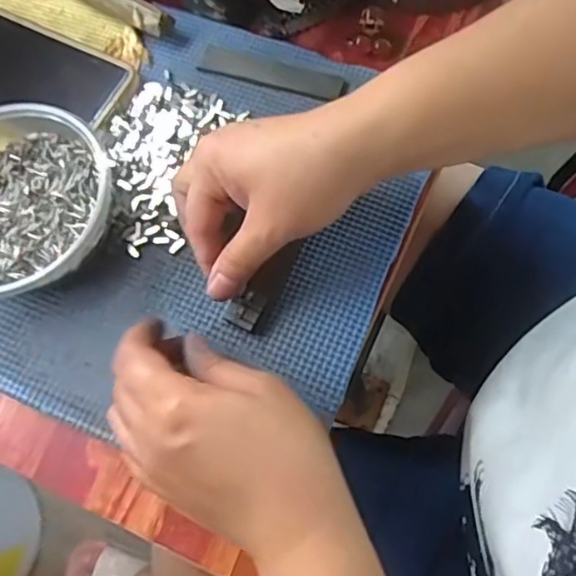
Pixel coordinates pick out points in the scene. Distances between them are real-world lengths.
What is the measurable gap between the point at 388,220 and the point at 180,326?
0.445 feet

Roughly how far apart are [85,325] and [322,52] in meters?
0.24

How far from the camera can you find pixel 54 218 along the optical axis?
0.36 metres

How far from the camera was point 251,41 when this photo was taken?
16.23 inches

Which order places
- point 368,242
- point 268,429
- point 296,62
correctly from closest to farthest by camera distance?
point 268,429, point 368,242, point 296,62

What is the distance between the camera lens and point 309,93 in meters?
0.39

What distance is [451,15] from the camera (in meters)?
0.41

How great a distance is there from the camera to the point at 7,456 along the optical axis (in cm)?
35.4

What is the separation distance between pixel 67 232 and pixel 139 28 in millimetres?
155

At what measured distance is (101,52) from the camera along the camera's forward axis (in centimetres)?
41.6

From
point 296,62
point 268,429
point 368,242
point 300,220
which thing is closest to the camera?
point 268,429

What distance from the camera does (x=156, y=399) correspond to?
0.899 ft

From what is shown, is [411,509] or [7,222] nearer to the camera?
[7,222]

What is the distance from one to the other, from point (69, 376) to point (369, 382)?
776 mm

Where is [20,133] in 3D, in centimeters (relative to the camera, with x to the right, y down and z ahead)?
(-16.1, -9.5, 38.1)

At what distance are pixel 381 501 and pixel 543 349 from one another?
0.16 m

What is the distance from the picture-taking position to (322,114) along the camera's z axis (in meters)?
0.27

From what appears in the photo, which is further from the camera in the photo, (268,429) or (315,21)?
(315,21)

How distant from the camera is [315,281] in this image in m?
0.35

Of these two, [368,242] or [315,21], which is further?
[315,21]

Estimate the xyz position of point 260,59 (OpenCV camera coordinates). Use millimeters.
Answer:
(-17, -155, 404)

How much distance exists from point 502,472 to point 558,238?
226mm

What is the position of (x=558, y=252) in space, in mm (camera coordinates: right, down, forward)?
(214, -28, 455)
